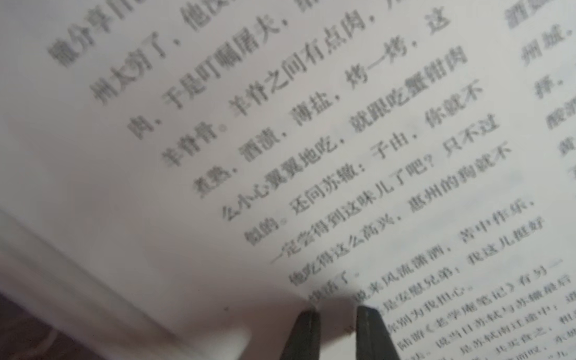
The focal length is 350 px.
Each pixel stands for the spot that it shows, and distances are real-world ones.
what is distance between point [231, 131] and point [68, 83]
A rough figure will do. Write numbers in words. twenty-nine millimetres
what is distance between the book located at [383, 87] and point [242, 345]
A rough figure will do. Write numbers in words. seventy-four millimetres
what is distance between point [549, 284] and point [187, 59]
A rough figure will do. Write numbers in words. one hundred eleven millimetres
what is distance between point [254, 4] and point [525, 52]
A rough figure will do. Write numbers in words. fifty-three millimetres
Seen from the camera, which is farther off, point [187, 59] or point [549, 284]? point [549, 284]
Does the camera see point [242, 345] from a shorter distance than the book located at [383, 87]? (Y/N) N
